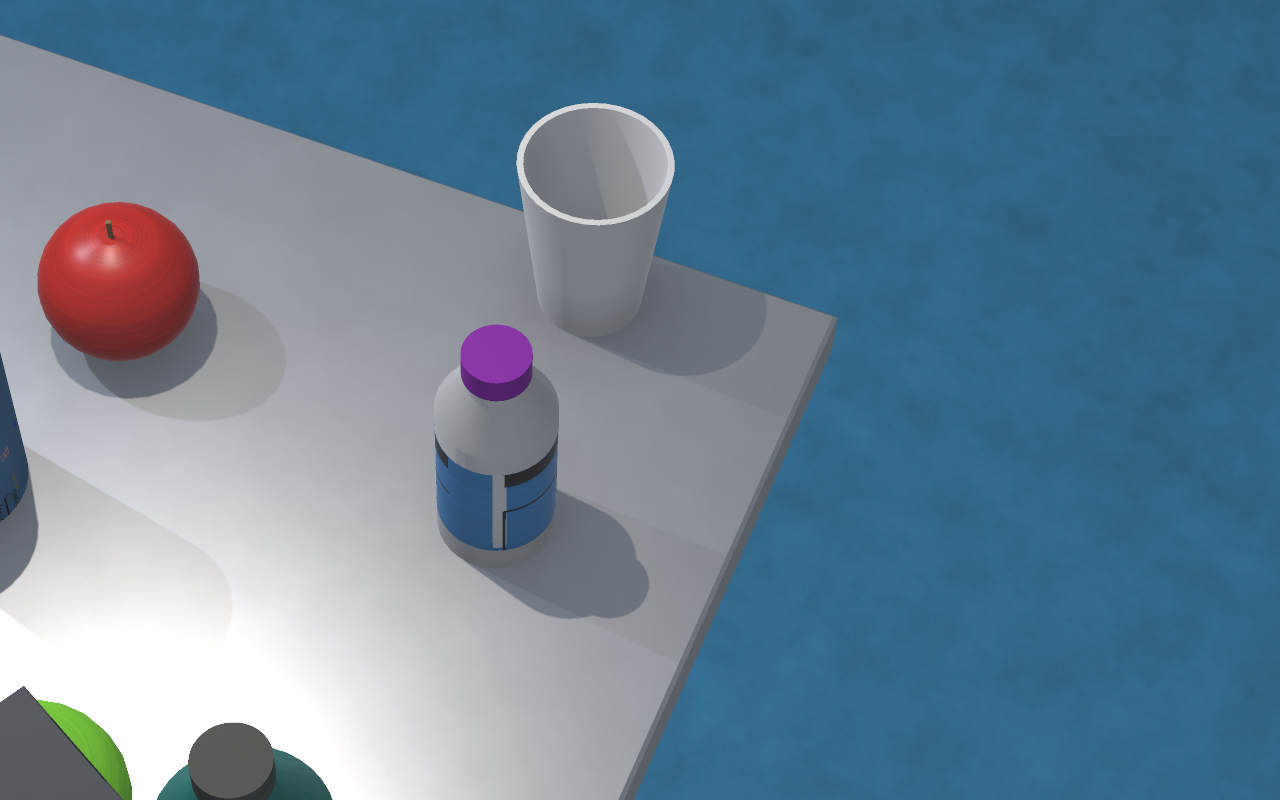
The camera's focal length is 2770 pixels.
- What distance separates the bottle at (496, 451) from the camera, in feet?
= 3.8
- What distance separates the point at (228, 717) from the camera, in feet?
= 3.9
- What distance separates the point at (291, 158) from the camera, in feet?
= 4.5
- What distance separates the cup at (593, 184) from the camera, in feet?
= 4.3
